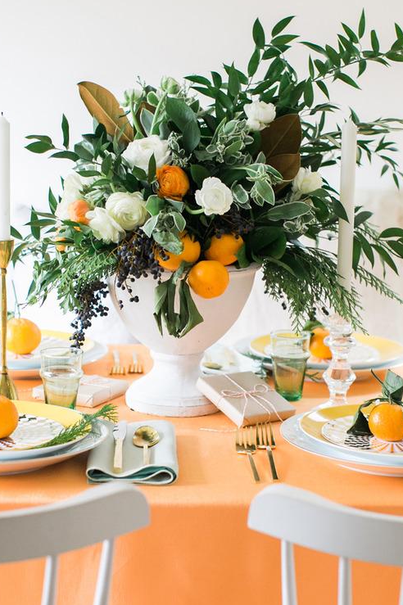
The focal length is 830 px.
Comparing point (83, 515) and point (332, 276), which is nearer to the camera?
point (83, 515)

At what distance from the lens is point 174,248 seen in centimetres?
129

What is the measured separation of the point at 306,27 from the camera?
122 inches

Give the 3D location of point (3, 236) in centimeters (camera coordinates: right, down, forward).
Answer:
(-34, -12, 145)

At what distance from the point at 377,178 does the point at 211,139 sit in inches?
71.4

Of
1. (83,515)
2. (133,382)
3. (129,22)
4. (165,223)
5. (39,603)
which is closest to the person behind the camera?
(83,515)

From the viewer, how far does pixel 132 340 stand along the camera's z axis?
8.27 ft

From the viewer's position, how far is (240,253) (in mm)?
1390

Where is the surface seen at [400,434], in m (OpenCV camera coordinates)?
(0.29, 0.19, 1.24)

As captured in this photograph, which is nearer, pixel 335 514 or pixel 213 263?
pixel 335 514

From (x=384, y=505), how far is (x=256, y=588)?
0.64ft

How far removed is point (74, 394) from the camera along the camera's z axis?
1.40 m

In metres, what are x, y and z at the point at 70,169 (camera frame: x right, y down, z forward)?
(-0.51, -0.51, 3.20)

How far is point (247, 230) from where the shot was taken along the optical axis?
138cm

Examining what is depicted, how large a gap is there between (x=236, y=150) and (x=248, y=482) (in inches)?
21.1

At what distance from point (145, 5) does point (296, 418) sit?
2199mm

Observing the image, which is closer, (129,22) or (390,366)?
(390,366)

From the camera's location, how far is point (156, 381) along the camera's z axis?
4.92ft

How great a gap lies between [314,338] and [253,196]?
51 cm

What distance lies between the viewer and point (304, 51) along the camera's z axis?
10.2 ft

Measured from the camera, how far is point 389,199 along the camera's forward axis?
117 inches

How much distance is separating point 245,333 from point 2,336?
1.54 m

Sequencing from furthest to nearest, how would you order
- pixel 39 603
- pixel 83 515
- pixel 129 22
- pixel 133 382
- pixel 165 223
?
pixel 129 22 → pixel 133 382 → pixel 165 223 → pixel 39 603 → pixel 83 515
